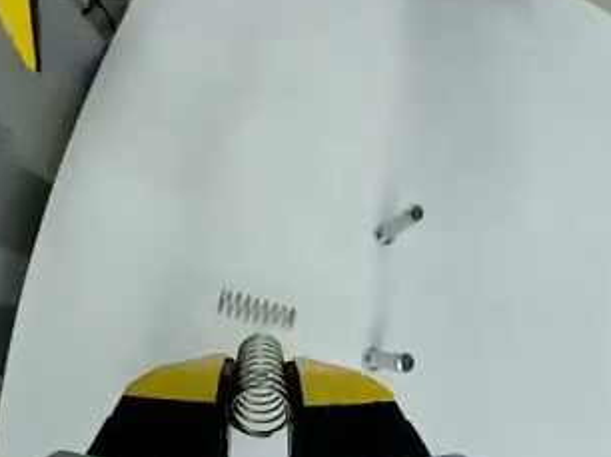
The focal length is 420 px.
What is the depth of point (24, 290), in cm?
27.0
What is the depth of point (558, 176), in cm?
33.3
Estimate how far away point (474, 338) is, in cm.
27.6
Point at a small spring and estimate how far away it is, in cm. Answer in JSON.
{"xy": [240, 306], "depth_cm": 27.8}
